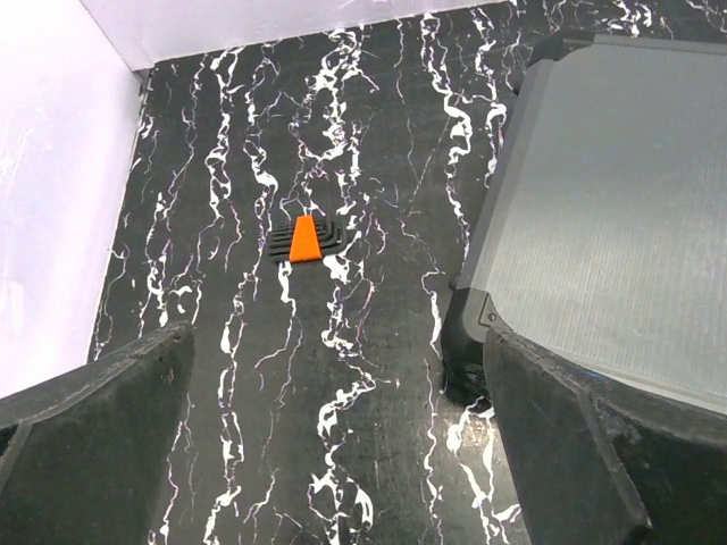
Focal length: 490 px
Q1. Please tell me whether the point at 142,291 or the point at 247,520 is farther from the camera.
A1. point at 142,291

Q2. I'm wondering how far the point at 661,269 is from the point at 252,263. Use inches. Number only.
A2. 13.9

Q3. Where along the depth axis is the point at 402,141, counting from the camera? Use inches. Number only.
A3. 21.2

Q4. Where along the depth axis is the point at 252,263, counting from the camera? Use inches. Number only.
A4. 19.6

